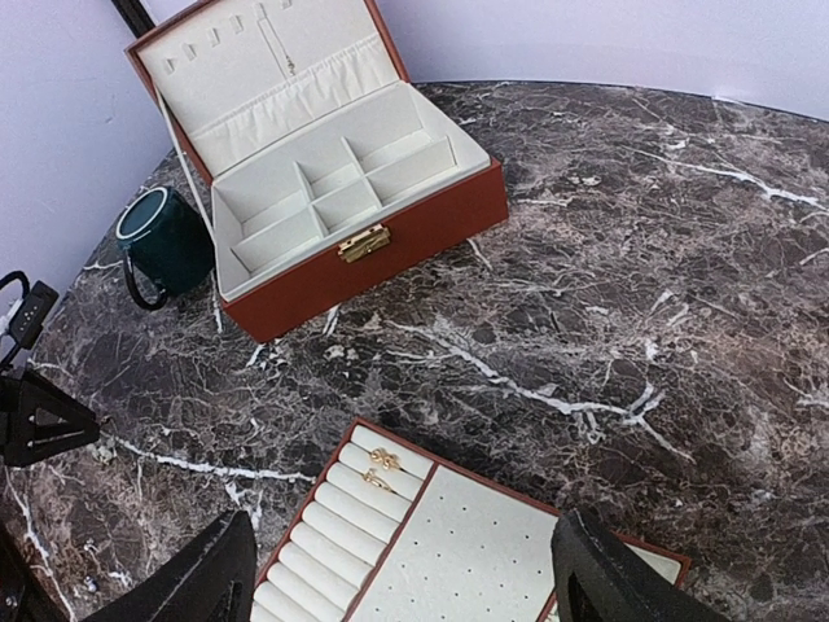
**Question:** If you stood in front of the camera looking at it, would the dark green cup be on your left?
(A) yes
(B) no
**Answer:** B

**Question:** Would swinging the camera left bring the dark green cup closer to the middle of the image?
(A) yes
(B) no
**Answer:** A

